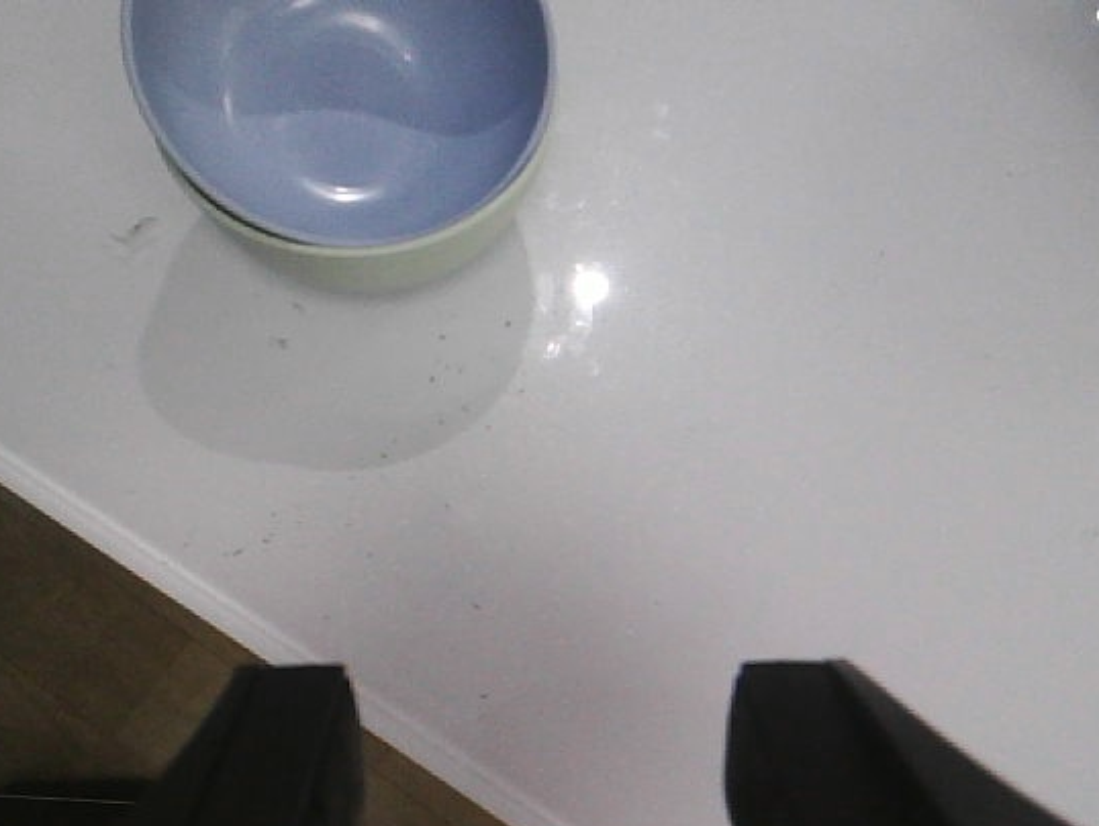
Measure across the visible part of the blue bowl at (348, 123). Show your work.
Physical size ≈ 12.5 cm
Edges: (148, 124), (544, 124)
Size in the image = 544 − 148 = 396 px
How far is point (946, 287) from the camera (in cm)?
38.2
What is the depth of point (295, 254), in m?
0.324
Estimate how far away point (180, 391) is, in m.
0.354
